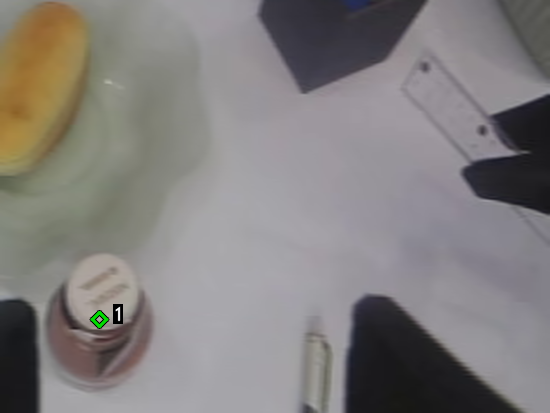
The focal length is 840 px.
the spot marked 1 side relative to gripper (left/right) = left
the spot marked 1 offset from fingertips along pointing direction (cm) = 20
